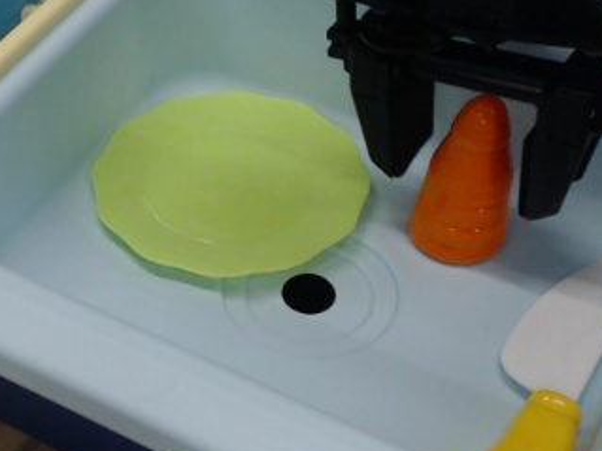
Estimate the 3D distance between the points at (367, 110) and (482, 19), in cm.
5.4
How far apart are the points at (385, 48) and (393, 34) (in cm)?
0.5
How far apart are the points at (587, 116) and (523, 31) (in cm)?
3.0
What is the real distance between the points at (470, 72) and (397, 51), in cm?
2.3
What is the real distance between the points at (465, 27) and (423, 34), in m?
0.03
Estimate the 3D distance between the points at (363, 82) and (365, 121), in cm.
1.6
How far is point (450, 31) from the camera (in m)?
0.33
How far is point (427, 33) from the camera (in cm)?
35.9
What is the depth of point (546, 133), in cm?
33.2
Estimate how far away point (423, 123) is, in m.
0.39
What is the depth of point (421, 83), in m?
0.38
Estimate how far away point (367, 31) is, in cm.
35.8
